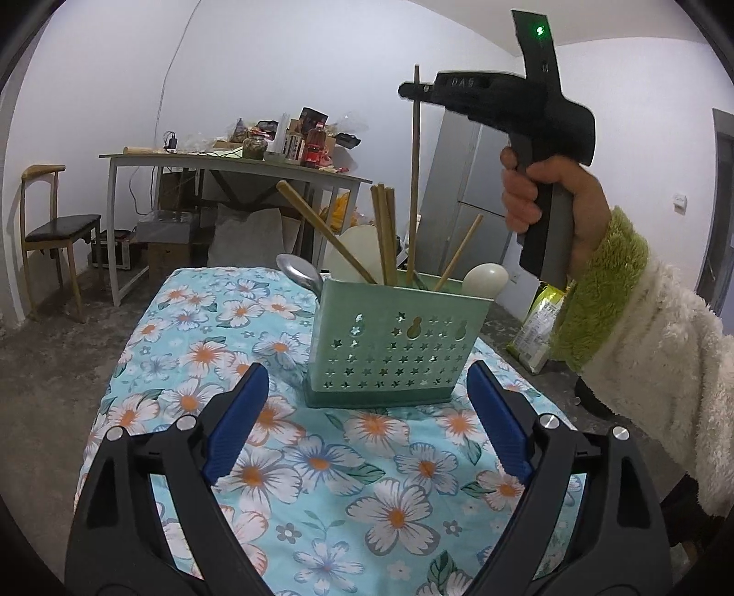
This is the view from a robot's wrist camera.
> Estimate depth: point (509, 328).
1.90 meters from the camera.
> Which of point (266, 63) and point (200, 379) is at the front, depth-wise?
Point (200, 379), it seems.
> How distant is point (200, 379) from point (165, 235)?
roughly 1.19 meters
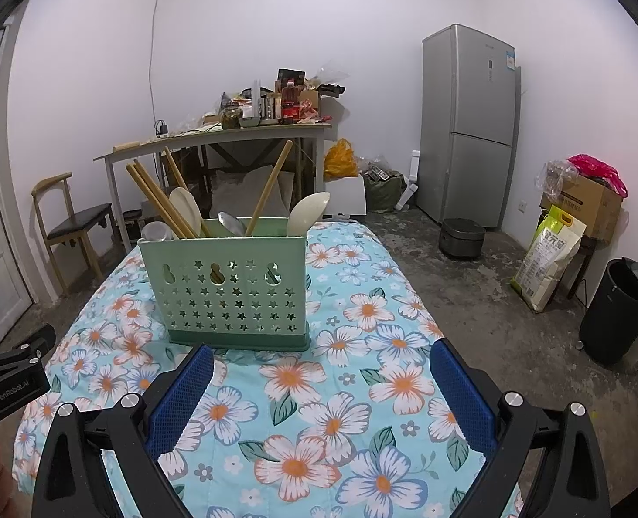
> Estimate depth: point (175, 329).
0.29 meters from the camera.
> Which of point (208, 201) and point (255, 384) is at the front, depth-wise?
Point (255, 384), it seems.
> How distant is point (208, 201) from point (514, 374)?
roughly 1.76 meters
